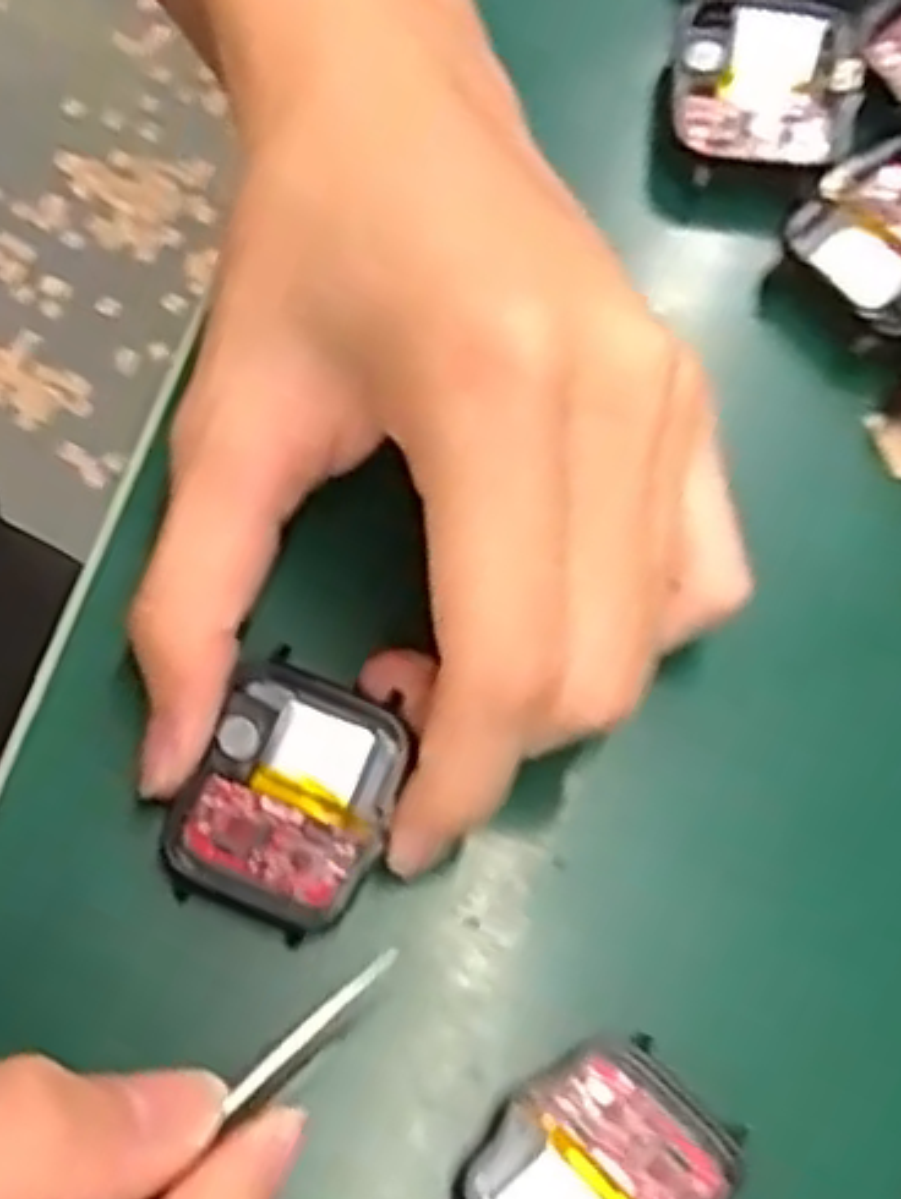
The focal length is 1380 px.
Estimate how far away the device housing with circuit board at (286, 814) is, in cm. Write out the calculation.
Edge pixels: (349, 689), (235, 910)
Real span ≈ 4.6 cm
Apparent span = √((349 - 235)² + (910 - 689)²) = 249 px
Depth = focal length × real span / apparent span = 1380 × 4.6 / 249 = 25.5 cm
